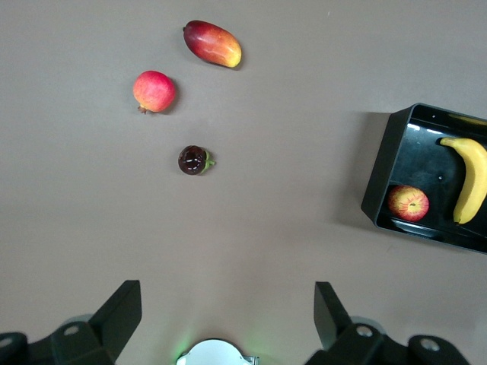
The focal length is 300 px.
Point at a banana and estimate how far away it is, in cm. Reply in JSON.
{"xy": [471, 179], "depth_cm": 60.2}
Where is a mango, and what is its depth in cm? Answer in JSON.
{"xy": [211, 42], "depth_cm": 55.7}
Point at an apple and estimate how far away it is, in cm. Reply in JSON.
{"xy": [409, 202], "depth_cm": 59.1}
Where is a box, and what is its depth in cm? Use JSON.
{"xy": [384, 175], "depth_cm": 56.8}
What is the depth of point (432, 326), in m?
0.705
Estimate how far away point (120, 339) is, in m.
0.128
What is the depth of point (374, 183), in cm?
61.3
